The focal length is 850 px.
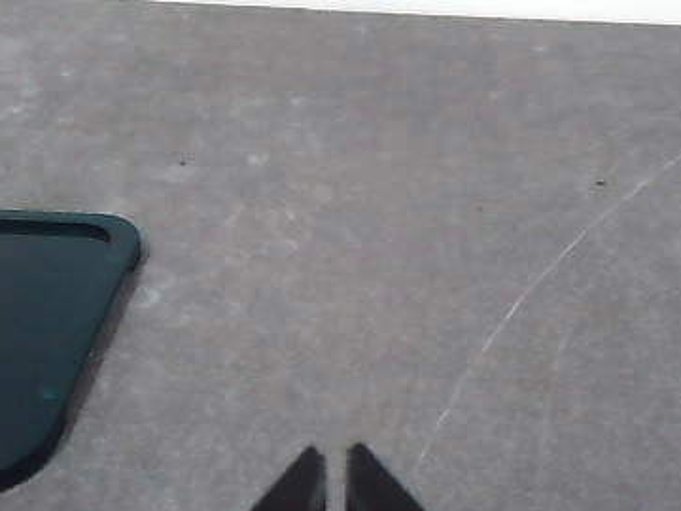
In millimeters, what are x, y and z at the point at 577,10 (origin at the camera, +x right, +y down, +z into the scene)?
(187, -193, 679)

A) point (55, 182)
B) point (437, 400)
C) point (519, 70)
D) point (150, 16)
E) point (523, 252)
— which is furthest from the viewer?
point (150, 16)

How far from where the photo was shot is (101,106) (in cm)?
51.0

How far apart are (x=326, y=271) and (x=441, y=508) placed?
13.5 centimetres

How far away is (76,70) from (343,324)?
315 mm

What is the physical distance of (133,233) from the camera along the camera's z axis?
15.02 inches

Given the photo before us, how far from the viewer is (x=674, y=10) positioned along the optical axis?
0.68m

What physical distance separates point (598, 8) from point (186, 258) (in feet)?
1.48

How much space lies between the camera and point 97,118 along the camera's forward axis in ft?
1.63

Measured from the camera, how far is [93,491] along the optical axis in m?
0.26

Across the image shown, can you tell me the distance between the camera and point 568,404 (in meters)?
0.31

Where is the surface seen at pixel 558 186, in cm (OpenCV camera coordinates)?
(11.4, -3.6, 44.7)

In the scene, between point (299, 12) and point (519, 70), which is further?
point (299, 12)

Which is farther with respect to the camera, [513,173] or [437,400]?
[513,173]

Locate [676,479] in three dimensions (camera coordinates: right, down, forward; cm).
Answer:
(10.9, 7.3, 27.8)

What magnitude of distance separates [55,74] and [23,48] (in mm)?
58

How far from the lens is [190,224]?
40.1 cm

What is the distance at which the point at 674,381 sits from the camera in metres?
0.32

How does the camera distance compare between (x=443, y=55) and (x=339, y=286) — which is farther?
(x=443, y=55)

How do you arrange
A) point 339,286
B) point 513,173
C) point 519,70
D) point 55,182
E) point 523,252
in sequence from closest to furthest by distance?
point 339,286
point 523,252
point 55,182
point 513,173
point 519,70

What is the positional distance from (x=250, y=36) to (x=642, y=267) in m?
0.35

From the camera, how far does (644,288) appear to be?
1.216 ft

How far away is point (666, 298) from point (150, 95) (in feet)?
1.07
